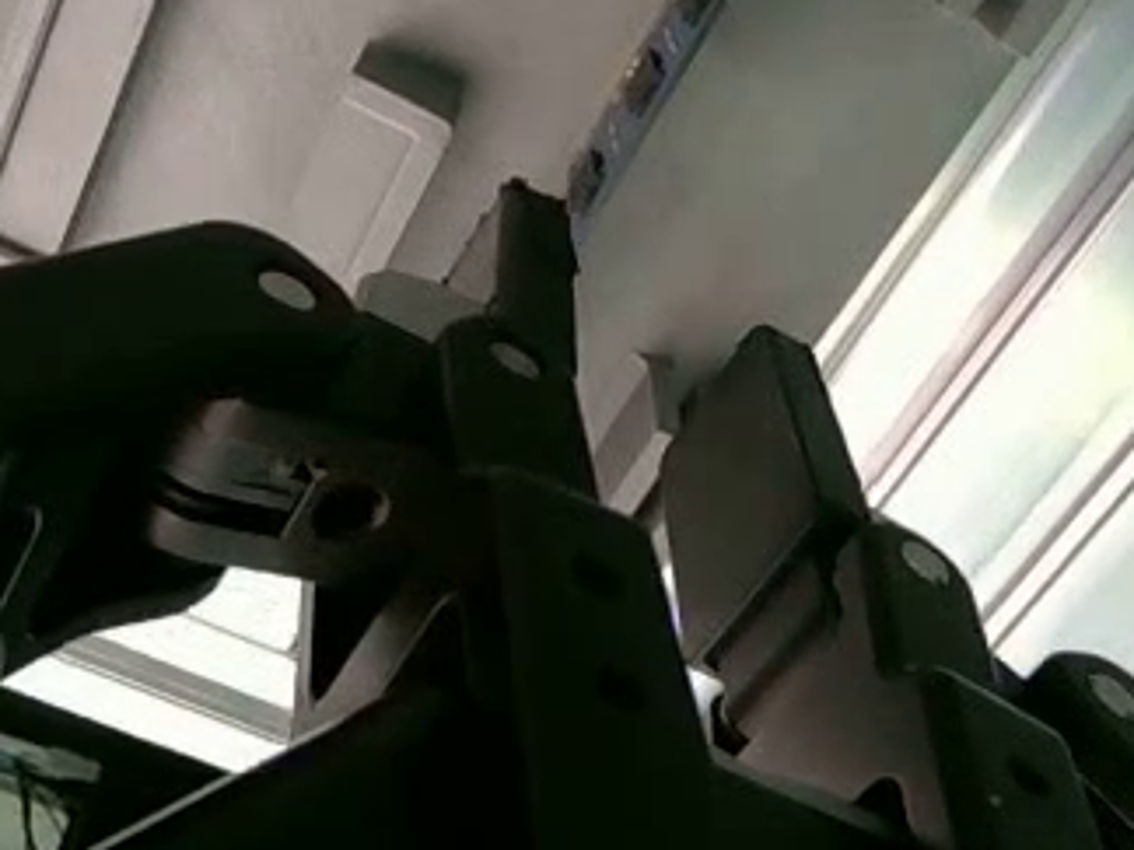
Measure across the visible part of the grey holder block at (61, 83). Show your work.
Physical span ≈ 1.7 cm
Endpoints: (5, 63), (117, 104)
Apparent span = √((117 - 5)² + (104 - 63)²) = 119 px
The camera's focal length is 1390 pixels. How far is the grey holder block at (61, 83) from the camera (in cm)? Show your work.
Distance = focal length · physical span / apparent span = 1390 · 1.7 / 119 = 19.9 cm
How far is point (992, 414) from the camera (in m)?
0.250
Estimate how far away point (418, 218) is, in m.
0.227
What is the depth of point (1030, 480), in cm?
25.7
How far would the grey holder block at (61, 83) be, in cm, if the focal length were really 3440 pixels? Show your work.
Distance = focal length · physical span / apparent span = 3440 · 1.7 / 119 = 49.1 cm
